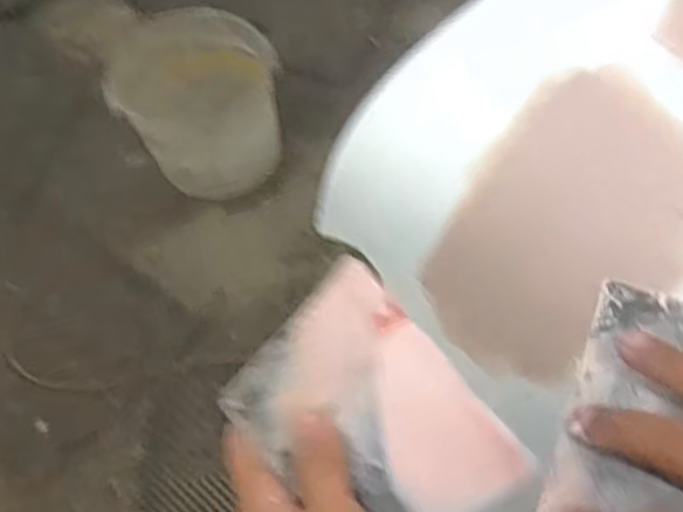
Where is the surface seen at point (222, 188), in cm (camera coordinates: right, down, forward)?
(-25.0, -15.2, 182.8)

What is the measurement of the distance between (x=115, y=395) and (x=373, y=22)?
44.51 inches

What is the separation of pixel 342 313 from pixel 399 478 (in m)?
0.090

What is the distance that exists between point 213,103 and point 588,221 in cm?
126.3

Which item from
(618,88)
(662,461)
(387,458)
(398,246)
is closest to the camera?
(662,461)

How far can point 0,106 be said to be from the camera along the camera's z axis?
205.9 cm

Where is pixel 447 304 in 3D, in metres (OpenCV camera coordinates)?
(0.103, 0.046, 0.768)

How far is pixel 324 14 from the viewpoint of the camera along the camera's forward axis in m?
2.233

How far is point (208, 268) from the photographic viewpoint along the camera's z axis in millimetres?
1783

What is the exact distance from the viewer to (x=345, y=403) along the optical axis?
41.8cm

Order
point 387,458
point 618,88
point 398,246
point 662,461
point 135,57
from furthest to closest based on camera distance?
1. point 135,57
2. point 398,246
3. point 618,88
4. point 387,458
5. point 662,461

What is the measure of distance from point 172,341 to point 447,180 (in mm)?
1070

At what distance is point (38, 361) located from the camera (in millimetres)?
1737

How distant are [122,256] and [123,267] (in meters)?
0.025

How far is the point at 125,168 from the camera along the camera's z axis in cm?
190.9

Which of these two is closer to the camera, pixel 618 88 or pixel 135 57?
pixel 618 88

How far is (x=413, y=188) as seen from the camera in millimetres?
797

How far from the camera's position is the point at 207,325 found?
173.4 cm

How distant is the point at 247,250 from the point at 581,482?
1.495 meters

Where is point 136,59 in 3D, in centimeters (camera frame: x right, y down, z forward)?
(-42.2, -42.1, 176.4)

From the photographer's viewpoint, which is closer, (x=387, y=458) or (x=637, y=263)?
(x=387, y=458)

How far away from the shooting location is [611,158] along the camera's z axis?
2.096 ft

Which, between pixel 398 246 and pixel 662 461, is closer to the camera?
pixel 662 461
